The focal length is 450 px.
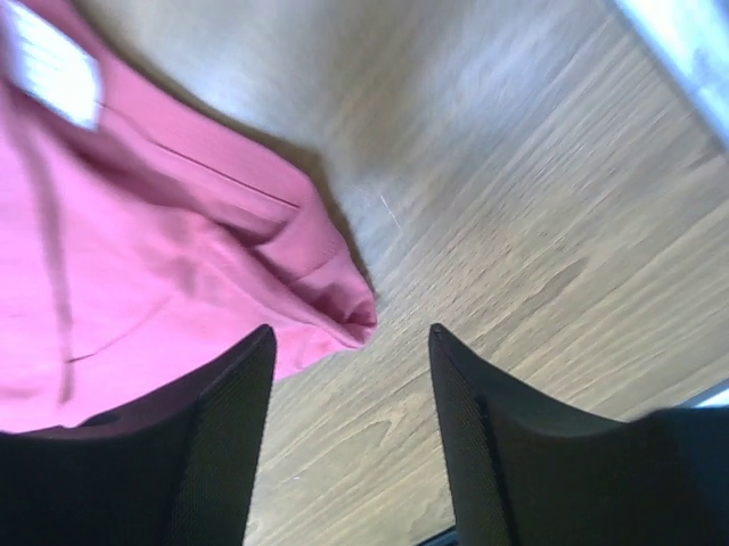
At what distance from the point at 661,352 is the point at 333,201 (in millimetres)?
180

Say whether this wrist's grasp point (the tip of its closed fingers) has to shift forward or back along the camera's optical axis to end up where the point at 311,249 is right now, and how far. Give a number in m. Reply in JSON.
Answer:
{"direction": "forward", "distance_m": 0.034}

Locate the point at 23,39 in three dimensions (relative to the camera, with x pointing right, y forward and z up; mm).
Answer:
(-107, 138, 74)

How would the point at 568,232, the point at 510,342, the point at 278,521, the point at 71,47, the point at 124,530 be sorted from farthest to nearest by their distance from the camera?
the point at 278,521 → the point at 510,342 → the point at 568,232 → the point at 71,47 → the point at 124,530

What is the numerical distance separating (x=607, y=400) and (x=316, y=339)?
16.4cm

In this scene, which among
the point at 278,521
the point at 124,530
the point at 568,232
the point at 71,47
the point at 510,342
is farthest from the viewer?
the point at 278,521

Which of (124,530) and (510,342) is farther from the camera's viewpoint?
(510,342)

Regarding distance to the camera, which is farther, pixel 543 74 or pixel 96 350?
pixel 96 350

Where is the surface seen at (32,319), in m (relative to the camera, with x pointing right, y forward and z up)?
(-0.158, 0.209, -0.021)

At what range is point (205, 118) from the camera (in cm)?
15.4

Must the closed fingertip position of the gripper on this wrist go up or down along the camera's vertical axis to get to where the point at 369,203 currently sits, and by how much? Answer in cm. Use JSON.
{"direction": "up", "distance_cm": 4.8}

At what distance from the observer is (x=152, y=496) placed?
66 millimetres

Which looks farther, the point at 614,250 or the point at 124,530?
the point at 614,250

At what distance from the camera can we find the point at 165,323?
8.23 inches

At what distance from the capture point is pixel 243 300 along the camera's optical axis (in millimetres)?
193

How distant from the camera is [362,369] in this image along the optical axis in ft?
0.744

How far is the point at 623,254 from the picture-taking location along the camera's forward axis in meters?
0.187

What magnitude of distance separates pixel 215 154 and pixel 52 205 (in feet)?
0.233

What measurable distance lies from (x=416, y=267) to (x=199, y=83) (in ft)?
0.351

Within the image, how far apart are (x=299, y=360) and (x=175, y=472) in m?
0.141

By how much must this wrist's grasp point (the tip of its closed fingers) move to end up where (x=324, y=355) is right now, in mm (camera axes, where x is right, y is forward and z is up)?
(-15, 66, -19)

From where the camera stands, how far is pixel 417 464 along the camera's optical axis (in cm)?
27.7

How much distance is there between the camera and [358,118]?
155 millimetres

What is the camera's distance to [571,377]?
23.1 centimetres

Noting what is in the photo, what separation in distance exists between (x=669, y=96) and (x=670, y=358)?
0.136 m

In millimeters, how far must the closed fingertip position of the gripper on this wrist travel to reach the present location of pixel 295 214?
55

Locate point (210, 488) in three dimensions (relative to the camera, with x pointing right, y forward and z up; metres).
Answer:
(-0.032, 0.089, -0.043)
